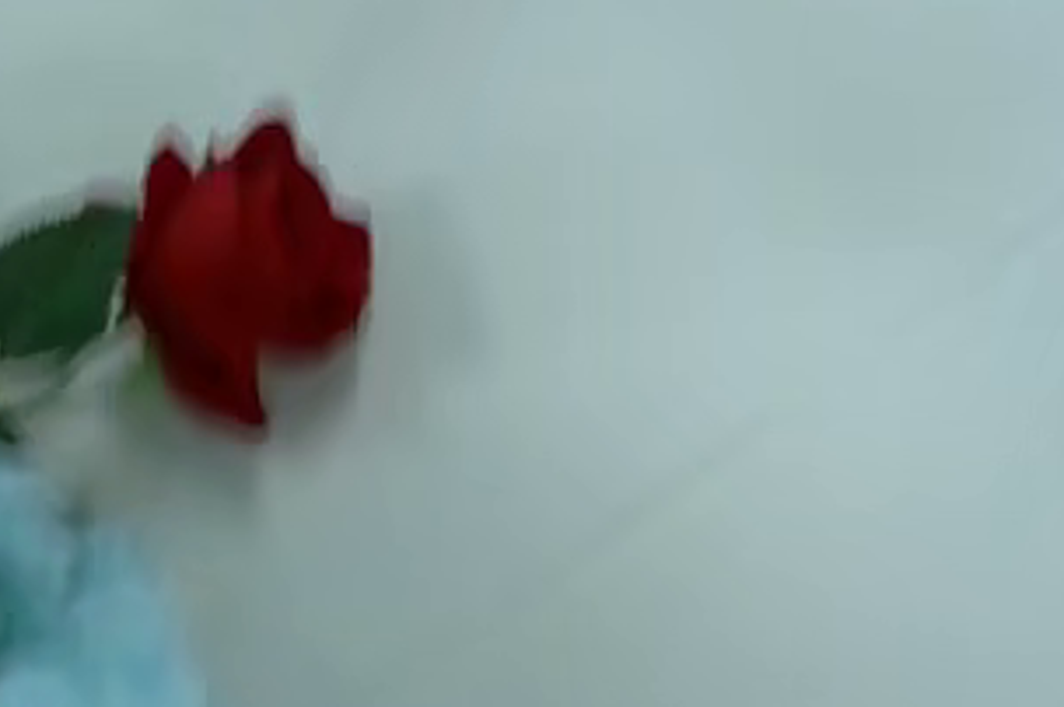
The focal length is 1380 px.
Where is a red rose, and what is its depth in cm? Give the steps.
Position in the image: (243, 253)
Opposite edges: (155, 159), (307, 355)
Span in the image = √((307 - 155)² + (355 - 159)²) = 248 px
Actual span ≈ 7.8 cm
Distance from the camera = focal length · actual span / span in the image = 1380 · 7.8 / 248 = 43.4 cm
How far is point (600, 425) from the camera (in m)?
0.408
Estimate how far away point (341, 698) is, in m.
0.381
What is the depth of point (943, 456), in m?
0.373
